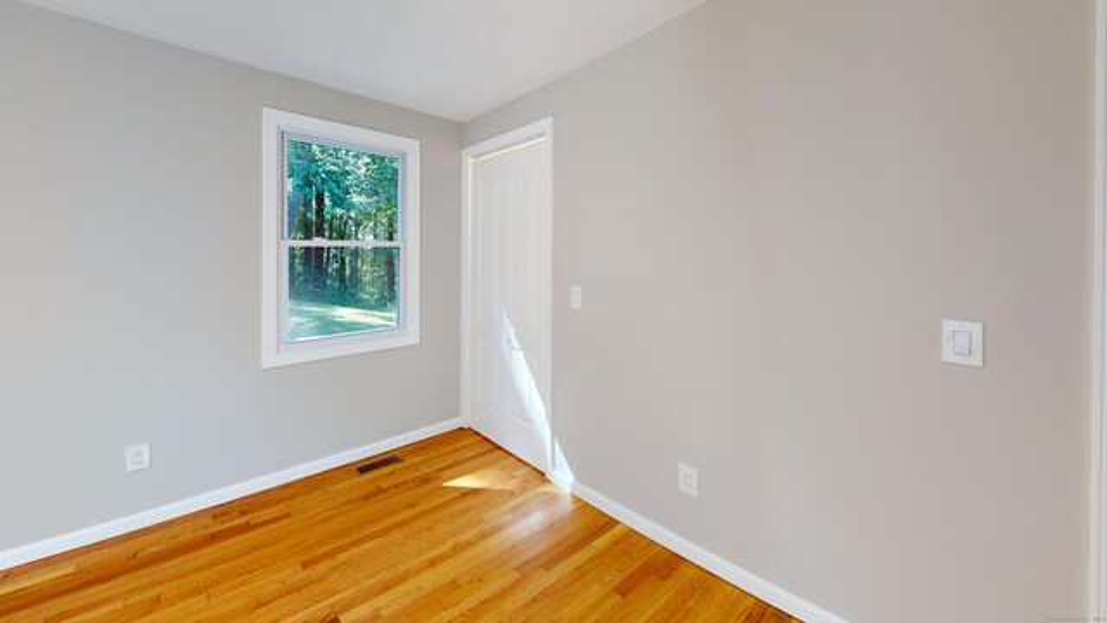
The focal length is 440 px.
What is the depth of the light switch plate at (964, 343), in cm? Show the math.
Edges: (962, 320), (963, 365)
Physical span ≈ 13.0 cm
Span in pixels = sqrt((963 - 962)^2 + (365 - 320)^2) = 45 px
Distance = focal length * physical span / span in pixels = 440 * 13.0 / 45 = 127.1 cm
